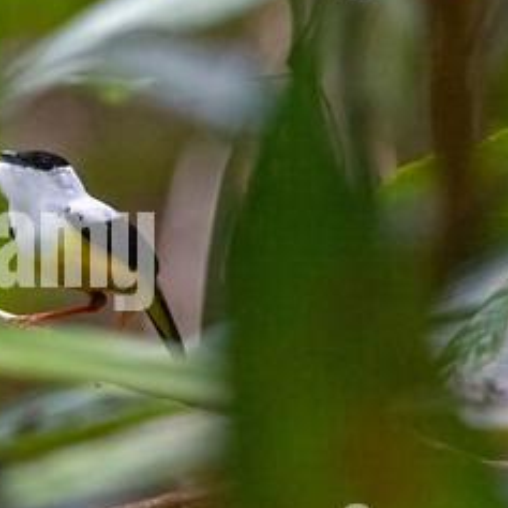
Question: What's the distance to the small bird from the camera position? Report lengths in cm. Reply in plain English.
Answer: Looks like 83.7 cm.

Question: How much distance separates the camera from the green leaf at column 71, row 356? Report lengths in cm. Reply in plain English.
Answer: The camera is 77.4 cm from the green leaf at column 71, row 356.

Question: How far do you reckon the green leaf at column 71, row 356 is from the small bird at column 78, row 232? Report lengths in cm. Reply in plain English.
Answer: That's roughly 7.9 cm.

